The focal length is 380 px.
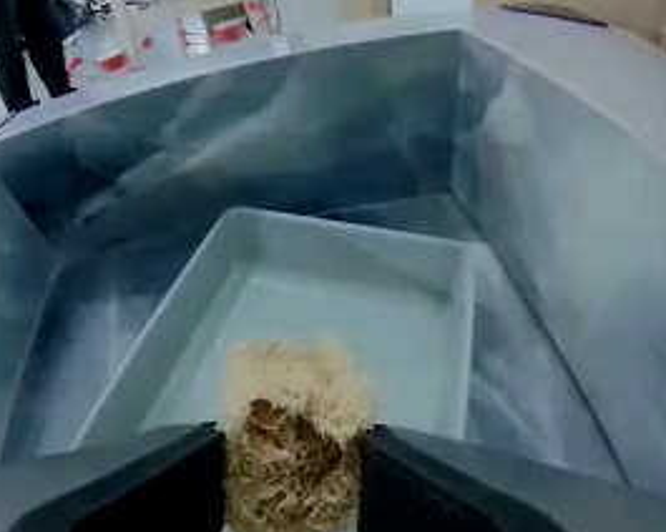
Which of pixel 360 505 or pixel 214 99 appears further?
pixel 214 99

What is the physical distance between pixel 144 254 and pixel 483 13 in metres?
0.313

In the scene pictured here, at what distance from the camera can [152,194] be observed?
25.2 cm

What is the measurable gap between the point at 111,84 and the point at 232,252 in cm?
14.4

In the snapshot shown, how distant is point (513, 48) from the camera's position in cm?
18.1

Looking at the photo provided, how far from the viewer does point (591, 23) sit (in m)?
0.216

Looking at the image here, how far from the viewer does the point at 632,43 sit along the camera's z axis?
0.188m

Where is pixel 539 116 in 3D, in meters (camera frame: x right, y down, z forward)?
(0.104, -0.073, 0.170)

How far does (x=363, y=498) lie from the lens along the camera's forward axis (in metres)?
0.093

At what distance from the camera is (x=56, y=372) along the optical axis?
0.211m

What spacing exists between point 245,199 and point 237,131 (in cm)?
5.6

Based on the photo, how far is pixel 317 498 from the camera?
0.093m

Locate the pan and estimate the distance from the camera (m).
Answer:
(345, 279), 0.247 m

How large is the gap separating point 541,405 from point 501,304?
6.8 centimetres

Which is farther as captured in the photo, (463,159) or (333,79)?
(463,159)

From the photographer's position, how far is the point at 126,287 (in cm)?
25.6

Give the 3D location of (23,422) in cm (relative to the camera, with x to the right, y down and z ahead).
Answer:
(-19.2, 10.2, 18.6)

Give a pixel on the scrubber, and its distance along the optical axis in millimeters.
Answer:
[297,447], 93 millimeters
